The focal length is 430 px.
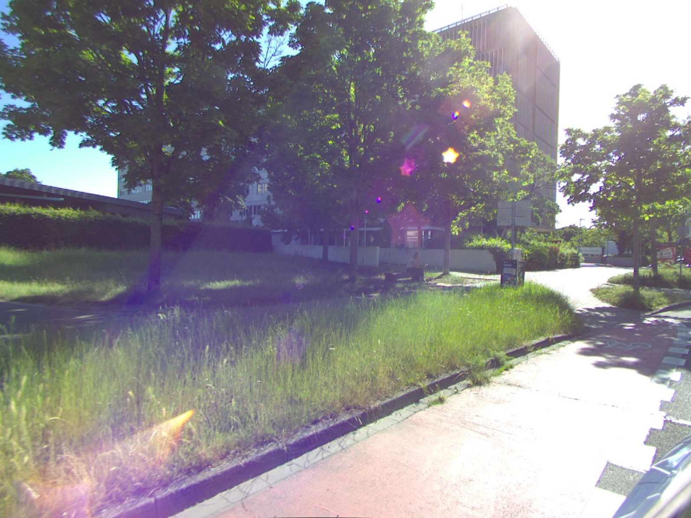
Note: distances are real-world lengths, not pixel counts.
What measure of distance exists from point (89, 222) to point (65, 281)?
40.1 feet

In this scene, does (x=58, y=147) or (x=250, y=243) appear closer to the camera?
(x=58, y=147)

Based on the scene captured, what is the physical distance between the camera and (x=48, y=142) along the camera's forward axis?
9071mm

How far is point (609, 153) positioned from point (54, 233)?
24.3 m

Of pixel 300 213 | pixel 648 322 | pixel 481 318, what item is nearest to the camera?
pixel 481 318

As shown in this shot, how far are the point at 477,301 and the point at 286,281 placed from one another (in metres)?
6.85

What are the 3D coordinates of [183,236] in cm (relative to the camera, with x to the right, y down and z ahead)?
(-1010, -136, 2608)

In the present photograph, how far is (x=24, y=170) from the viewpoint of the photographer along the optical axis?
68.6 m

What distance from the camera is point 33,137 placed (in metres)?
8.96

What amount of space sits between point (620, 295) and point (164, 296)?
13120mm

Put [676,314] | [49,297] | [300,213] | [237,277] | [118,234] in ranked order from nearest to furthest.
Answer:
1. [49,297]
2. [676,314]
3. [237,277]
4. [118,234]
5. [300,213]

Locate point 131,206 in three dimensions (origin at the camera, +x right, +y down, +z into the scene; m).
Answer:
(-16.33, -3.85, 31.75)

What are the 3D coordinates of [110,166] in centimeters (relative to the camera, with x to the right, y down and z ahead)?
(-546, -206, 965)

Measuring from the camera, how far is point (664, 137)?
15.8m

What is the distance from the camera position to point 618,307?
12486 mm

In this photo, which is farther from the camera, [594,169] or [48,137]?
[594,169]

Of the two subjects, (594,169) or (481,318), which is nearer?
(481,318)

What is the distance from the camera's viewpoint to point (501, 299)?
9035 millimetres

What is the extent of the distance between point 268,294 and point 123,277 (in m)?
5.18

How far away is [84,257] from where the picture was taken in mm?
17649

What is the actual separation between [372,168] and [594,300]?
786 centimetres

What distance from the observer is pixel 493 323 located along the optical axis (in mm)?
6817

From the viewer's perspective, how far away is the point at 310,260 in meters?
25.8
